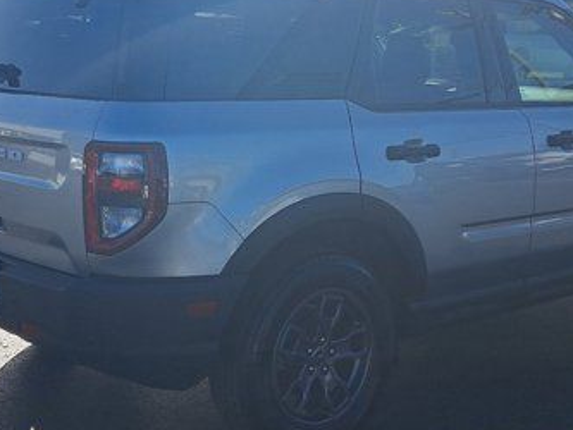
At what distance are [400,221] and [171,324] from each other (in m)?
1.11

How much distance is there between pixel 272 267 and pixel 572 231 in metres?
1.86

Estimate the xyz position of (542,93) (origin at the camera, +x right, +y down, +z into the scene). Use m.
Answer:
(1.25, -0.59, 4.53)

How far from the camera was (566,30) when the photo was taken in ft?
15.6

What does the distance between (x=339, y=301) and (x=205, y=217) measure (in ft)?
2.69

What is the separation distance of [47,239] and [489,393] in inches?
87.2

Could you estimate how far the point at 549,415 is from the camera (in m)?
4.11

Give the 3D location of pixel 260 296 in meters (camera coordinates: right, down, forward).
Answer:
(-0.10, 0.30, 3.45)

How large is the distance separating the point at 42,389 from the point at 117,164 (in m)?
1.65

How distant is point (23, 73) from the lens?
11.8ft

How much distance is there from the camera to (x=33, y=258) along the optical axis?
135 inches

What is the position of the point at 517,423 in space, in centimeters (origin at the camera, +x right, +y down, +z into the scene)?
(99, 90, 401)

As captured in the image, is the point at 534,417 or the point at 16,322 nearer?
the point at 16,322

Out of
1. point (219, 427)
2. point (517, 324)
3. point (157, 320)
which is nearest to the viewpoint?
point (157, 320)

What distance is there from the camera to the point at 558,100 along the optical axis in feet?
15.0

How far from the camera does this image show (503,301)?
4345 millimetres

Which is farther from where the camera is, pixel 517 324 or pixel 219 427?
pixel 517 324

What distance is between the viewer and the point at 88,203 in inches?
123

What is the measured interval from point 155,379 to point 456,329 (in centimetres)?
247

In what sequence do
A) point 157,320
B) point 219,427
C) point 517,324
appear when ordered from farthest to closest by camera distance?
1. point 517,324
2. point 219,427
3. point 157,320

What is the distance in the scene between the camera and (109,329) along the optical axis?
3.12 metres

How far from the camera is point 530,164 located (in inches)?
169

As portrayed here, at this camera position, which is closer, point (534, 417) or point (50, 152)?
point (50, 152)
